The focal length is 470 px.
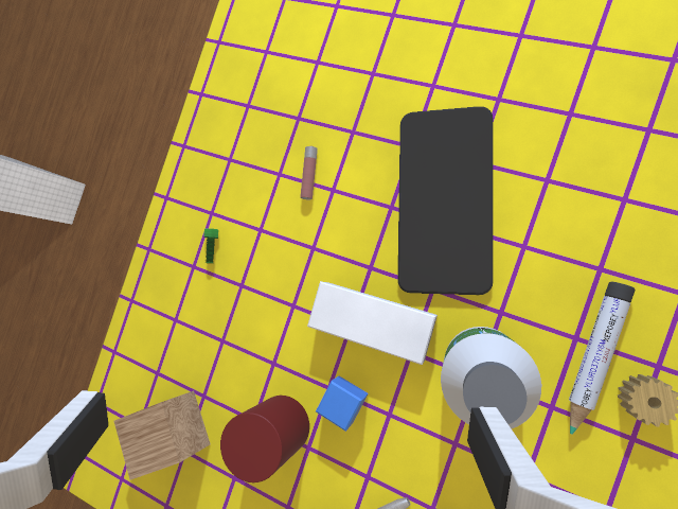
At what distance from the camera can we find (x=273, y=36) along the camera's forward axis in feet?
1.388

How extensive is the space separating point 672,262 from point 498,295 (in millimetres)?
113

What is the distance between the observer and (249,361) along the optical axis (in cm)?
40.1

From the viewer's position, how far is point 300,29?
417 millimetres

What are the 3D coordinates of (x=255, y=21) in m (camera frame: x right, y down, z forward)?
(-0.078, -0.216, 0.429)

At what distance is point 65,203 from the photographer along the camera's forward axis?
1.499 metres

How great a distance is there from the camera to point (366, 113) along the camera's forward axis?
395 mm

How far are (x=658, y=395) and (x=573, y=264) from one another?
0.096 m

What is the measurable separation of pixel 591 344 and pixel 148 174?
57.20 inches

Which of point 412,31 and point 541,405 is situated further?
point 412,31

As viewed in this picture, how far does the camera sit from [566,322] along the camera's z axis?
1.131 ft

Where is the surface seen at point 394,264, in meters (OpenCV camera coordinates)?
(0.044, 0.008, 0.378)

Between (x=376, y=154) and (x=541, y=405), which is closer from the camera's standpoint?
(x=541, y=405)

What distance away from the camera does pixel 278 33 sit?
16.63 inches

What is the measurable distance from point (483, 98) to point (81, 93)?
1.660m

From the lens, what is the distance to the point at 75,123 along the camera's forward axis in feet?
5.227

